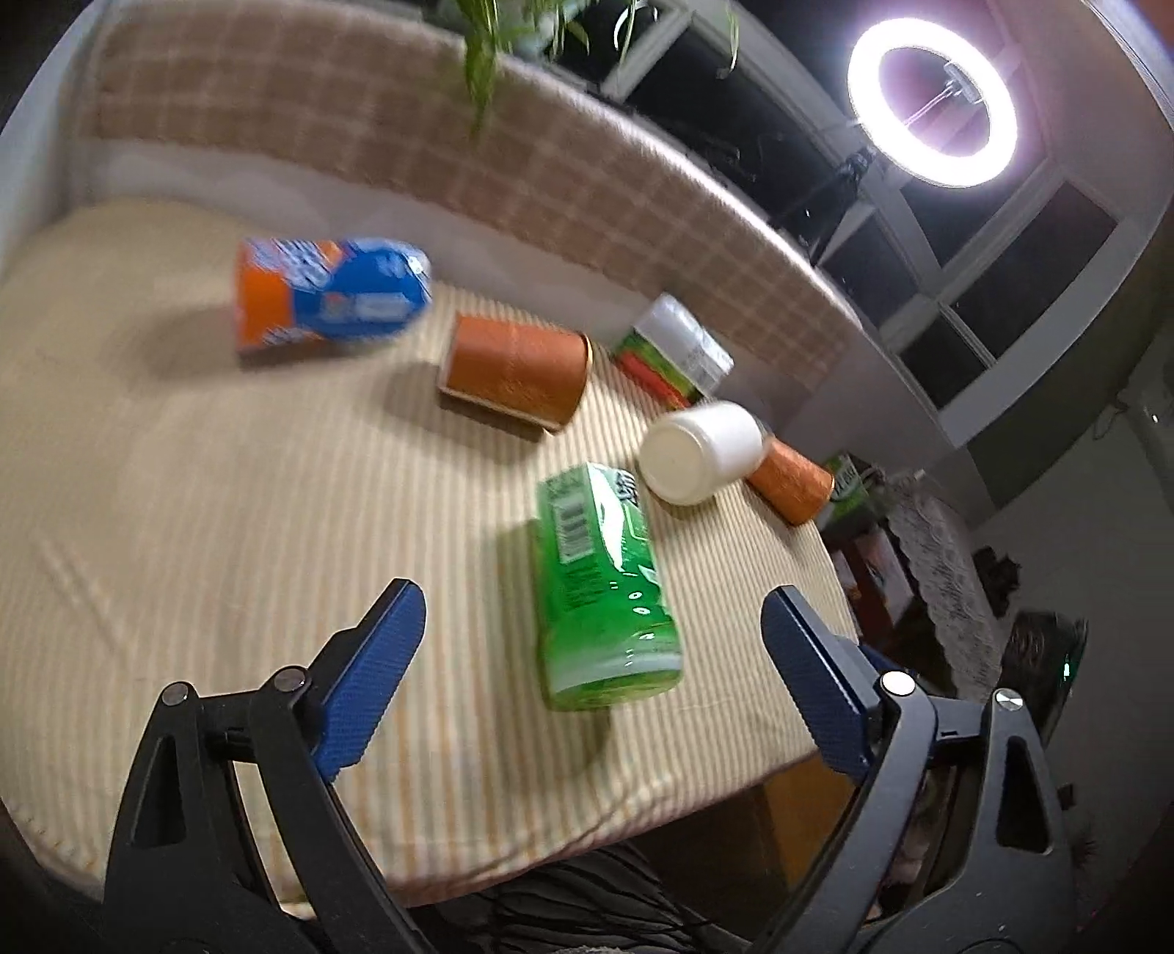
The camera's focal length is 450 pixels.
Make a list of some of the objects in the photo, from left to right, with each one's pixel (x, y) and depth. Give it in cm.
blue and orange bottle: [289, 290]; 19.2 cm
brown cylindrical container: [538, 374]; 27.3 cm
green bottle: [608, 638]; 18.7 cm
white plastic container: [685, 456]; 33.0 cm
brown cylindrical container: [797, 488]; 43.6 cm

